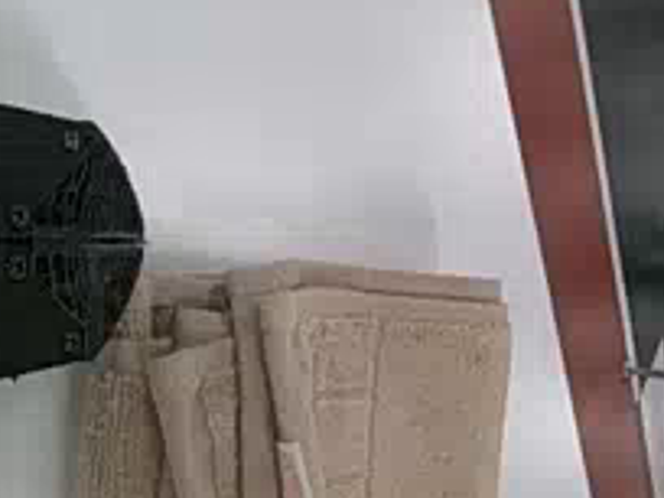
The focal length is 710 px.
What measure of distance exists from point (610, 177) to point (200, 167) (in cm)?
323.6

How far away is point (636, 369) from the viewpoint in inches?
133.31

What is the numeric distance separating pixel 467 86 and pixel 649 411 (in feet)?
12.873

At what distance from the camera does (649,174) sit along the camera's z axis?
12.284 feet

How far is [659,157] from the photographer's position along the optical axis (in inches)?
154.00

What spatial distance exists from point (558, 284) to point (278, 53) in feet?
8.412

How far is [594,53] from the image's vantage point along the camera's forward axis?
2.993 m

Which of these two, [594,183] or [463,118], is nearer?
[463,118]

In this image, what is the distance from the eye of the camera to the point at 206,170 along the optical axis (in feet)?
0.857

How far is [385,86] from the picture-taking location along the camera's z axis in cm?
33.2

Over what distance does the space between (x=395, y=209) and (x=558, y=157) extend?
2.484 m

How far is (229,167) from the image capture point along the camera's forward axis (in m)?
0.268

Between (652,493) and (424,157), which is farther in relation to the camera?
(652,493)

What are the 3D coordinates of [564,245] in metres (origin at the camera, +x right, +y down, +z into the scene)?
(0.923, -0.013, 2.734)

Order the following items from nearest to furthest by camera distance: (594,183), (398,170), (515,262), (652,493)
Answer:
1. (398,170)
2. (515,262)
3. (594,183)
4. (652,493)

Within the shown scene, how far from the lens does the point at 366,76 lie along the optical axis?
0.321m

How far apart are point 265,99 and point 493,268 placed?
20.0 cm

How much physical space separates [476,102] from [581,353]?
2724mm

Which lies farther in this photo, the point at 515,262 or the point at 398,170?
the point at 515,262

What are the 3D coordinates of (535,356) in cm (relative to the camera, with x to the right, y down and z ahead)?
(13.8, 7.2, 46.8)

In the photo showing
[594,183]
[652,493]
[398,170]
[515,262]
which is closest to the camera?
[398,170]

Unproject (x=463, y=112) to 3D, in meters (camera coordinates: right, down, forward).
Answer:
(0.074, -0.076, 0.387)

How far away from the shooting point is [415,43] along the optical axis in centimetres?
34.8
